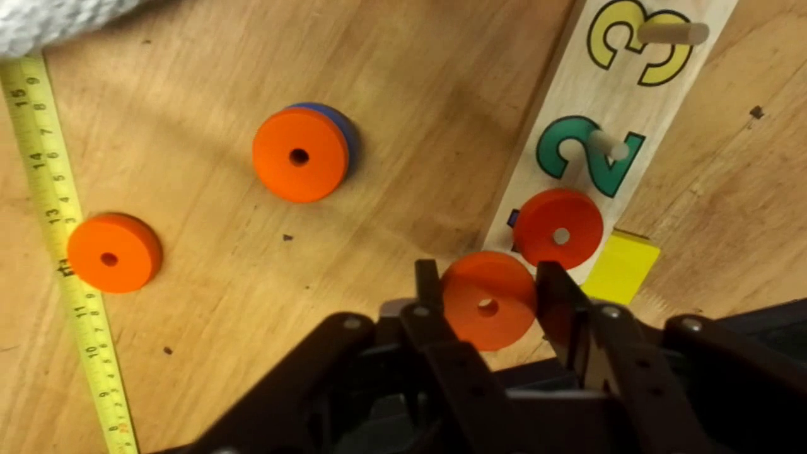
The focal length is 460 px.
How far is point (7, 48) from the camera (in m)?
0.15
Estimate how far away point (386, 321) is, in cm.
13.0
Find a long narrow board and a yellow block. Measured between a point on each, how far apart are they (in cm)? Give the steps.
Long narrow board: at (618, 84), depth ~ 18.0 cm
Yellow block: at (628, 256), depth ~ 21.5 cm
Offset in the image plane ~ 7.2 cm
Depth offset = 21.5 - 18.0 = 3.5 cm
Distance = sqrt(offset in the image plane**2 + depth offset**2) = sqrt(7.2**2 + 3.5**2) = 8.0 cm
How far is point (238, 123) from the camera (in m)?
0.19
